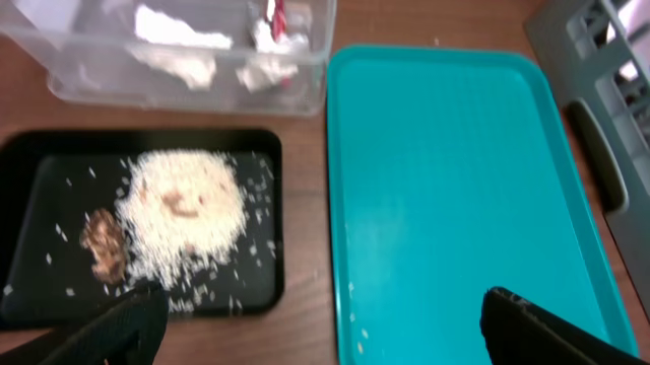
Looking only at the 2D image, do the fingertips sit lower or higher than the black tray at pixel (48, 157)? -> Lower.
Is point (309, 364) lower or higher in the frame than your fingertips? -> Lower.
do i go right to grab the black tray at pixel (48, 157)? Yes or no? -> No.
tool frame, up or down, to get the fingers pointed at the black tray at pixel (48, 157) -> Down.
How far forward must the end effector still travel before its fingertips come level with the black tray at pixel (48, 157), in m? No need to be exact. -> 0.25 m.
